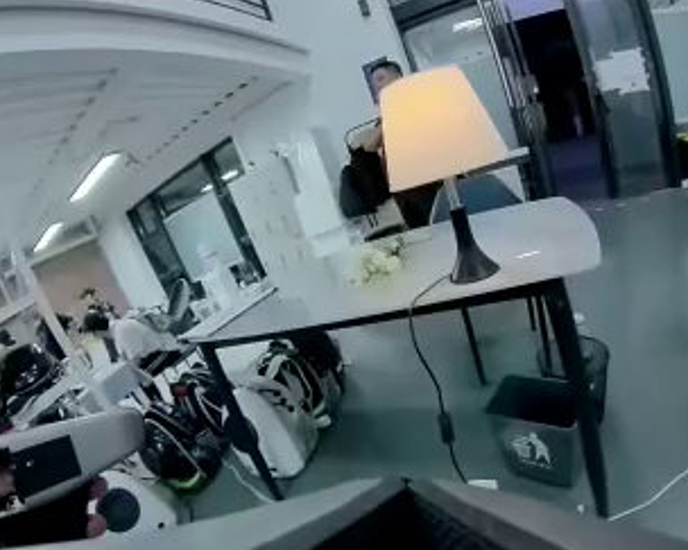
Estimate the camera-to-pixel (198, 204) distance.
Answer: 17.3 feet
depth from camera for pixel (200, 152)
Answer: 15.4 feet
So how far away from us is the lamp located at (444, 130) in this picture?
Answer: 1.6 feet
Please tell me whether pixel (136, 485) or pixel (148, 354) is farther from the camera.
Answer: pixel (148, 354)
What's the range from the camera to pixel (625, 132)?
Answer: 8.9 feet
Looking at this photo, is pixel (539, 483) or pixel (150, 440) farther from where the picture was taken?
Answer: pixel (150, 440)
